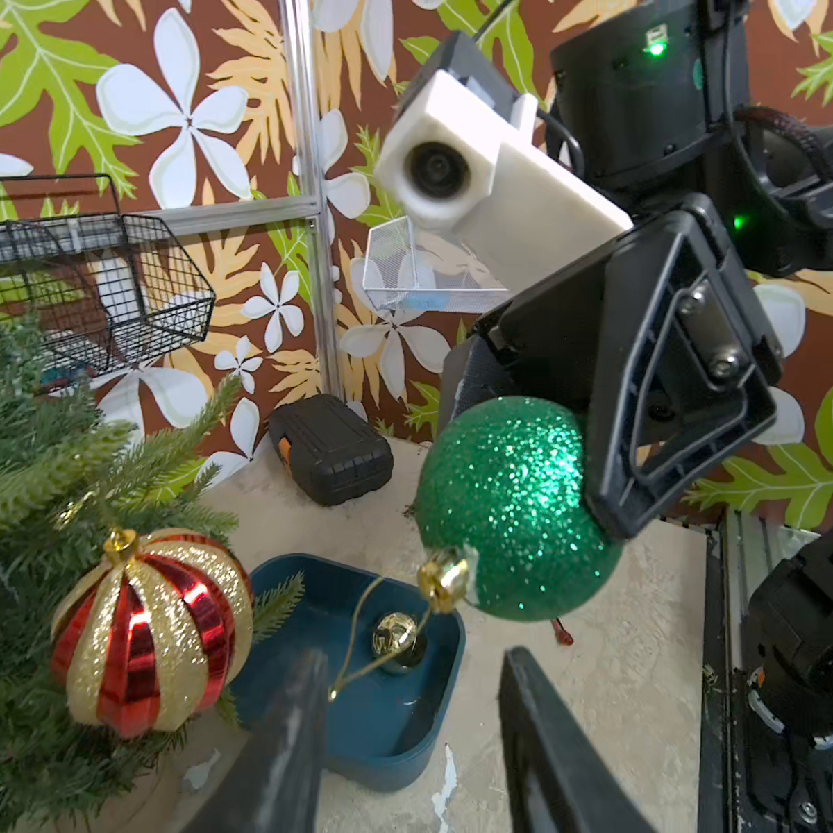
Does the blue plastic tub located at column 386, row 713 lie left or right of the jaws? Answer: Left.
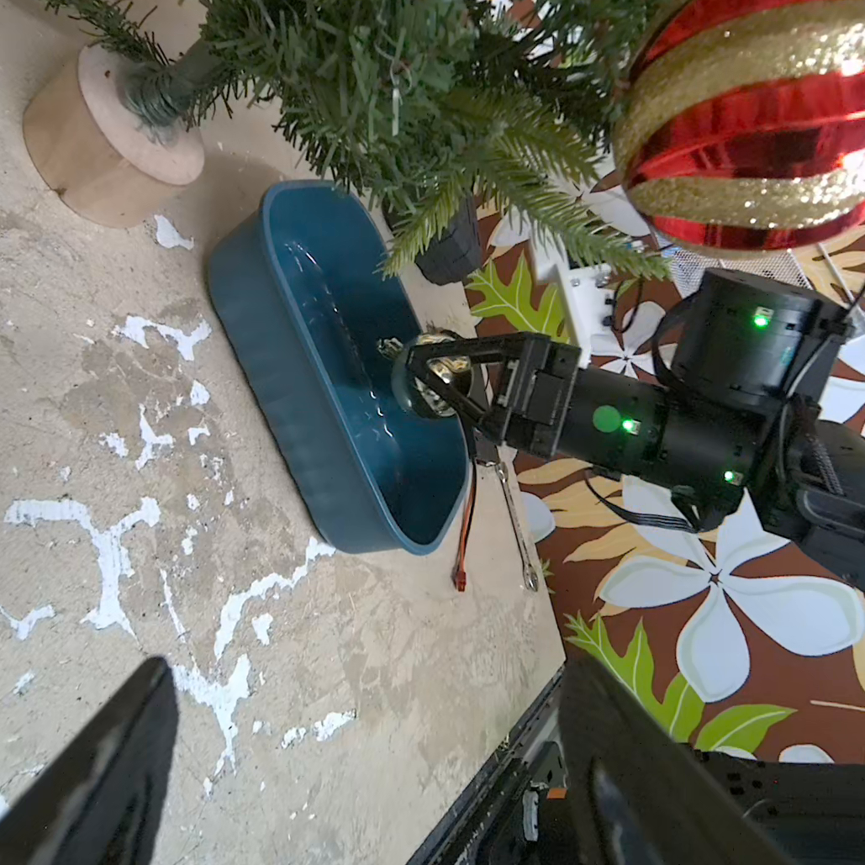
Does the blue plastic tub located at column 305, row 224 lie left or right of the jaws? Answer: Left.
